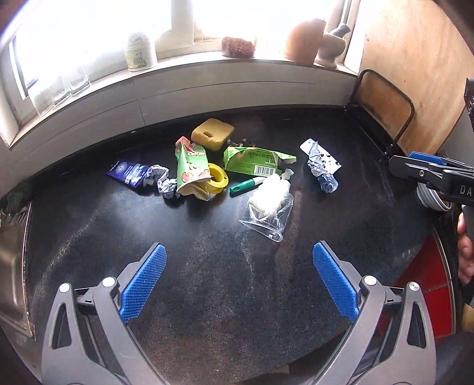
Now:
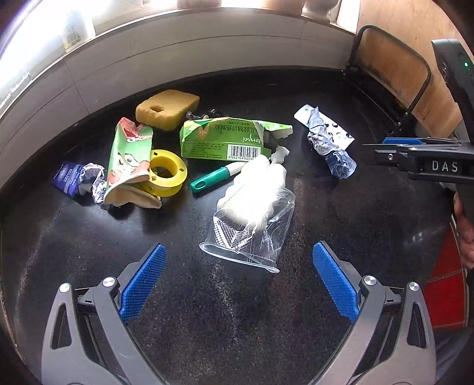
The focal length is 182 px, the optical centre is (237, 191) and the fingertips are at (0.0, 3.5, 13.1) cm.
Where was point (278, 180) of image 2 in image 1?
[284, 190]
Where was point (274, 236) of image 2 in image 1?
[280, 219]
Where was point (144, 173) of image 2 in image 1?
[208, 177]
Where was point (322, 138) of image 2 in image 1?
[317, 164]
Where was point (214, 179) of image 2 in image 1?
[245, 186]
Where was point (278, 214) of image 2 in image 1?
[283, 208]
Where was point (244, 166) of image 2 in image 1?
[265, 179]
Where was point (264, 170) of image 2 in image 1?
[276, 183]
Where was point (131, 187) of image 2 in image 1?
[194, 184]
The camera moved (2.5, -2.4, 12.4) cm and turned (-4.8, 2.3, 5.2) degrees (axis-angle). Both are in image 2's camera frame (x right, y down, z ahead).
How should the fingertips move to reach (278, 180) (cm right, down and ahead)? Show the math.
In image 1: (284, 190)
Lens distortion: small
Corrected for the turn = (284, 190) rotated by (4.8, -2.3, -5.2) degrees = (276, 171)
Shift in y = 171 − 180 = -9 px, too small to triangulate
Estimated depth ≈ 18.9 cm
Right of the camera = (x − centre x) × depth ÷ focal length = (278 − 237) × 18.9 ÷ 182 = 4.3 cm
Down from the camera = (y − centre y) × depth ÷ focal length = (180 − 191) × 18.9 ÷ 182 = -1.1 cm
Offset = (right, down, depth) − fingertips = (4.3, -1.1, 18.9) − (0.0, 3.5, 13.1) = (4.3, -4.6, 5.8) cm
Between the fingers? no
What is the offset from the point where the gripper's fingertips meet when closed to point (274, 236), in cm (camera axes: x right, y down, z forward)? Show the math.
In image 1: (280, 219)
Lens distortion: small
Corrected for the turn = (280, 219) rotated by (4.8, -2.3, -5.2) degrees = (274, 200)
Shift in y = 200 − 236 = -36 px
Pixels from centre = 200 − 191 = 9 px
Depth = (focal length × move down − pixels from centre × move ahead) ÷ shift = (182 × (-2.4) − 9 × 12.4) ÷ (-36) = (-436.8 − 111.6) ÷ (-36) = -548.4 ÷ (-36) = 15.2 cm
Right of the camera = (x − centre x) × depth ÷ focal length = (274 − 237) × 15.2 ÷ 182 = 3.1 cm
Down from the camera = (y − centre y) × depth ÷ focal length = (236 − 191) × 15.2 ÷ 182 = 3.8 cm
Offset = (right, down, depth) − fingertips = (3.1, 3.8, 15.2) − (0.0, 3.5, 13.1) = (3.1, 0.3, 2.1) cm
Between the fingers? no
